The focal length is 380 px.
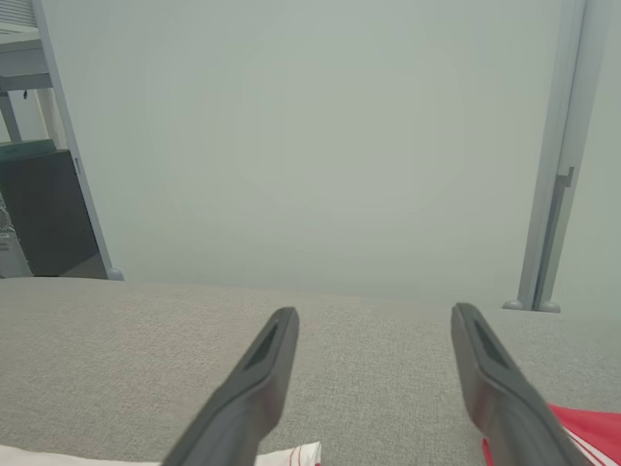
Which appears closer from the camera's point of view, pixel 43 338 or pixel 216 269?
pixel 43 338

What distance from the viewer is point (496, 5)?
0.613 metres

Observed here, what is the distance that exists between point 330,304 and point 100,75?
72.1 cm

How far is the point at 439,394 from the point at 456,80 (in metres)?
0.556

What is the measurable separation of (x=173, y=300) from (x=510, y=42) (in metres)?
0.653

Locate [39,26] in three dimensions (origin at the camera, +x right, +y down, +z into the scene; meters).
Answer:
(-0.545, -0.416, 0.898)

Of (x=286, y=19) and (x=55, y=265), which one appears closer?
(x=286, y=19)

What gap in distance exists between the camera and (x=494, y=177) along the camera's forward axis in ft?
2.192

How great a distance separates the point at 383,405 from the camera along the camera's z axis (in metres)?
0.287

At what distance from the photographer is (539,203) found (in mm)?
651

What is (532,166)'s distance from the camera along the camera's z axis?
0.643m

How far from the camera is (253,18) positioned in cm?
74.7

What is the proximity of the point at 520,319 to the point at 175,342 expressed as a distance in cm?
39.1

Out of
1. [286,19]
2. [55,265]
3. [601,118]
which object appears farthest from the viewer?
[55,265]

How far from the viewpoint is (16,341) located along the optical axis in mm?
471

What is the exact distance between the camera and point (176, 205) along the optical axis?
35.83 inches

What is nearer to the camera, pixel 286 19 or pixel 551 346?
pixel 551 346

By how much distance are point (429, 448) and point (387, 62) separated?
2.071 feet

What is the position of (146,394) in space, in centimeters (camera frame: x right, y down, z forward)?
(-14.4, 14.2, 34.2)

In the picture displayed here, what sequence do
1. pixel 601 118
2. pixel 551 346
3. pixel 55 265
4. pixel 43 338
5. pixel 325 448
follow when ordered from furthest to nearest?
1. pixel 55 265
2. pixel 601 118
3. pixel 43 338
4. pixel 551 346
5. pixel 325 448

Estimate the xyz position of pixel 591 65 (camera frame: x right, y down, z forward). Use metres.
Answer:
(0.448, -0.272, 0.585)

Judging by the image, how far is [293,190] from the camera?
31.76 inches

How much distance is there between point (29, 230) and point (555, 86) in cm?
159.9
